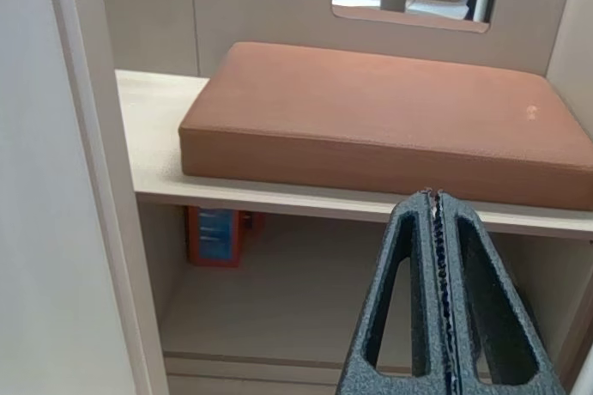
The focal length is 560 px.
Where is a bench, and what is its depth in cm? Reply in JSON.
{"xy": [384, 122], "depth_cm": 90.9}
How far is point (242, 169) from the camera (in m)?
0.87
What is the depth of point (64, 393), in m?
0.75
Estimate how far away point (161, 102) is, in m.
1.10
